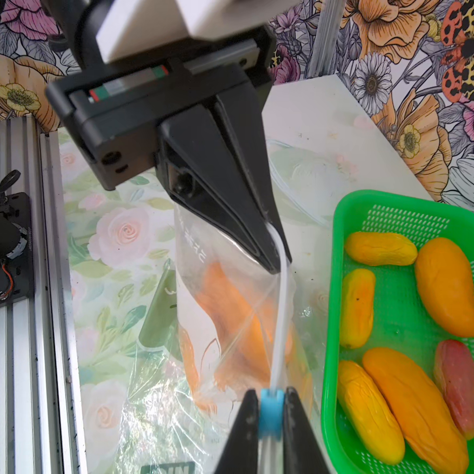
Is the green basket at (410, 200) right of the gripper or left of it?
right
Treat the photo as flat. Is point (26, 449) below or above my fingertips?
below
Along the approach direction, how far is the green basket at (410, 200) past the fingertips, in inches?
roughly 14.3 in
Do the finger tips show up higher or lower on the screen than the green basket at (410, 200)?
lower
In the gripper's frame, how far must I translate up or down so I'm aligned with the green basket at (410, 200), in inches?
1.7 in down
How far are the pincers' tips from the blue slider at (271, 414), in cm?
roughly 1.0 cm
